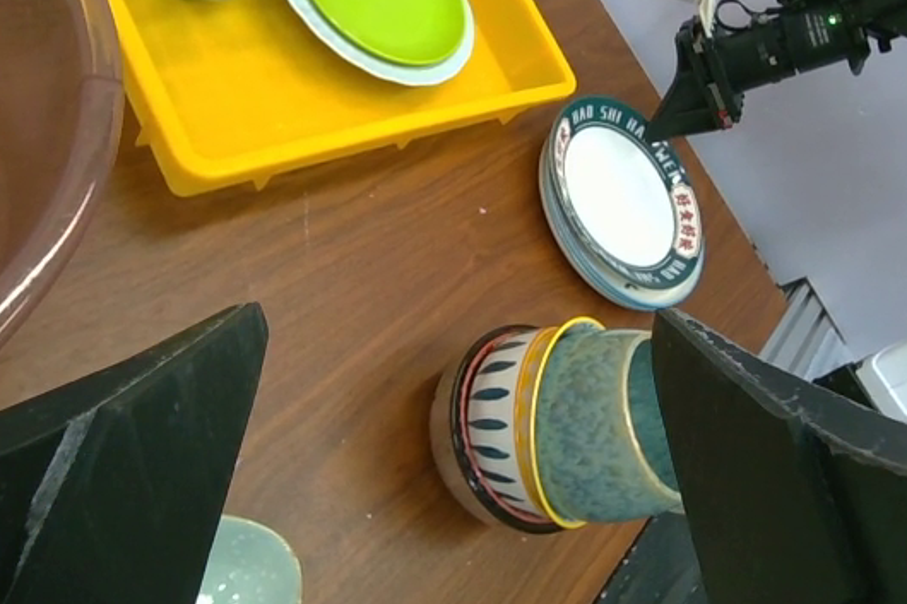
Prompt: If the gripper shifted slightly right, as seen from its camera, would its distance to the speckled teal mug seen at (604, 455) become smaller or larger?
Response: Smaller

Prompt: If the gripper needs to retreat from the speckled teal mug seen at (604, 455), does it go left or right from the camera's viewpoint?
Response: Left

